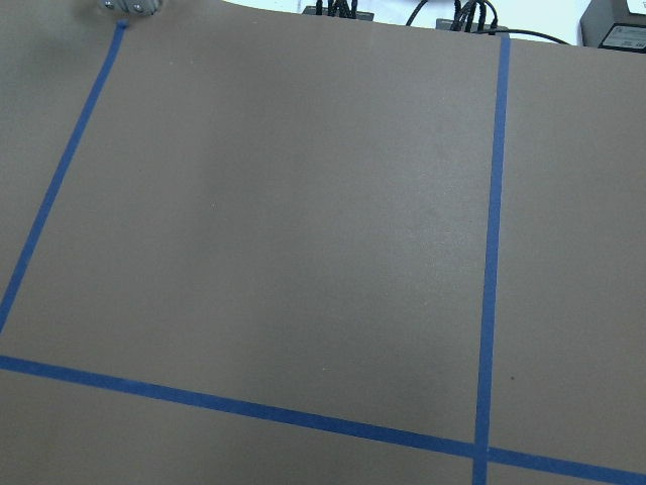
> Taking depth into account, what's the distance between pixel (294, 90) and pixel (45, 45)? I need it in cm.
27.4
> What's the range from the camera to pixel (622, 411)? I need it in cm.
35.0
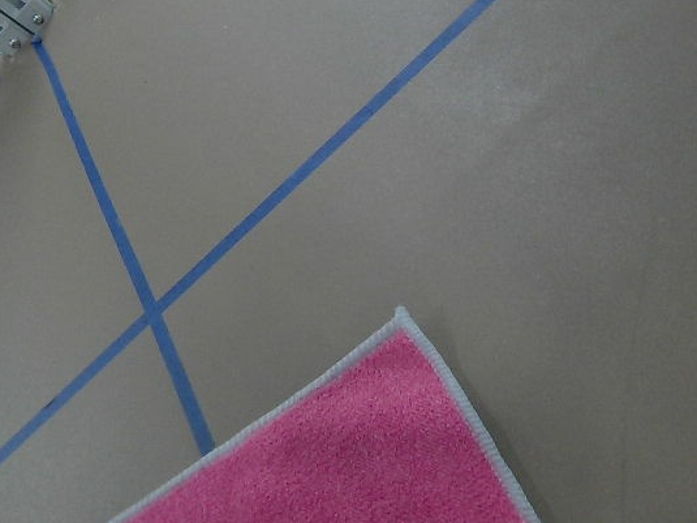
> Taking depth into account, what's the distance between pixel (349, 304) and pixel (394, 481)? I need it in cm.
9.0
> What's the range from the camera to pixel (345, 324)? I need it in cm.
31.3
